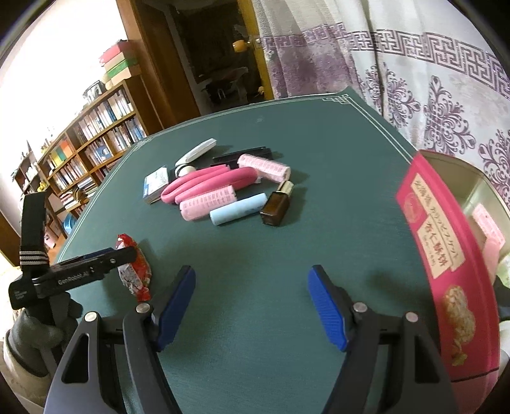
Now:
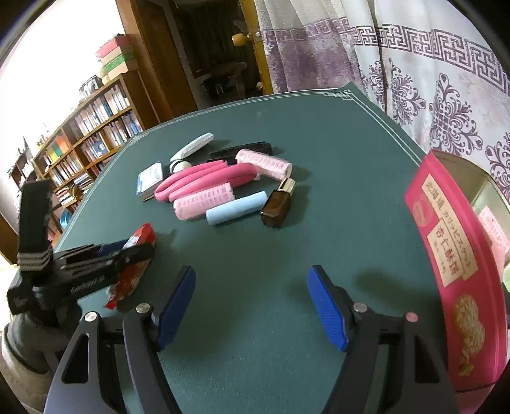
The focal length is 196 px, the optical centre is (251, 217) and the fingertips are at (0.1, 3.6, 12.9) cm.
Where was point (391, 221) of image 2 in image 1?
[384, 219]
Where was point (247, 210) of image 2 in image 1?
[248, 210]
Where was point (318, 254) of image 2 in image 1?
[314, 252]
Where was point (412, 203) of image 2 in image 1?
[403, 201]
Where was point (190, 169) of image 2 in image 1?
[194, 173]
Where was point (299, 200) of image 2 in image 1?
[297, 201]
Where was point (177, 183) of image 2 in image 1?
[182, 186]
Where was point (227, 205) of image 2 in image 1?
[229, 206]
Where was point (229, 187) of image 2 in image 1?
[231, 190]
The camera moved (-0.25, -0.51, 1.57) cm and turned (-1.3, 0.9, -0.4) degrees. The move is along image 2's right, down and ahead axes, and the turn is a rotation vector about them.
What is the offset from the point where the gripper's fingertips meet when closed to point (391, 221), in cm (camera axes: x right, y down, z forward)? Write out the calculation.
In image 1: (384, 219)
Lens distortion: too large to triangulate
Depth by eye ≈ 16.6 cm
Right of the camera ≈ 14.7 cm
Down from the camera ≈ 0.4 cm
Offset = (right, down, depth) - fingertips = (14.7, 0.4, 16.6) - (0.1, 3.6, 12.9) = (14.6, -3.2, 3.7) cm
Is that point where the fingertips would close? no
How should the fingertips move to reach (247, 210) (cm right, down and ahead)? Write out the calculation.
In image 1: (248, 210)
Lens distortion: small
Corrected for the turn = (248, 210) rotated by (1.3, -0.9, 0.4) degrees = (245, 206)
Parallax in y = 206 - 210 = -4 px, too small to triangulate
Depth by eye ≈ 21.0 cm
Right of the camera = (x - centre x) × depth / focal length = (247 - 251) × 21.0 / 196 = -0.4 cm
Down from the camera = (y - centre y) × depth / focal length = (210 - 217) × 21.0 / 196 = -0.8 cm
Offset = (right, down, depth) - fingertips = (-0.4, -0.8, 21.0) - (0.1, 3.6, 12.9) = (-0.5, -4.4, 8.1) cm
Is that point where the fingertips would close? no
